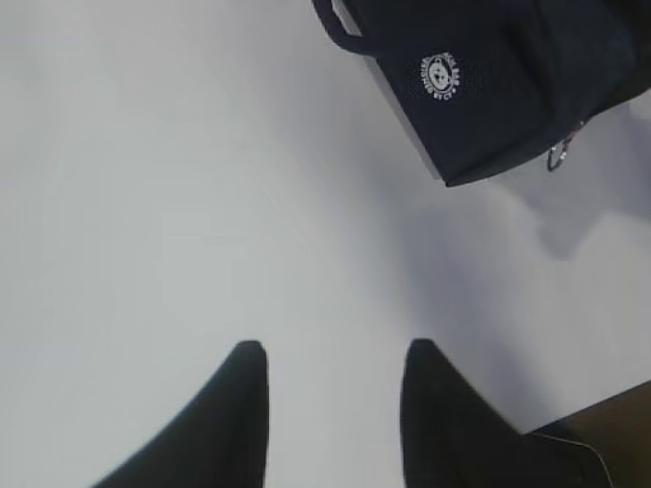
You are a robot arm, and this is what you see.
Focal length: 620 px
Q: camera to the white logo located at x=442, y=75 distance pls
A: It's about 16.4 inches away.
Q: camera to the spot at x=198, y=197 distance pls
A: It's about 18.2 inches away.
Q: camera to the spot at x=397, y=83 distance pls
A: It's about 18.0 inches away.
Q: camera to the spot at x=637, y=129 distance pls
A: It's about 20.3 inches away.
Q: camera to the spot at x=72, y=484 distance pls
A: It's about 16.8 inches away.
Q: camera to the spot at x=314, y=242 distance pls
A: It's about 18.5 inches away.
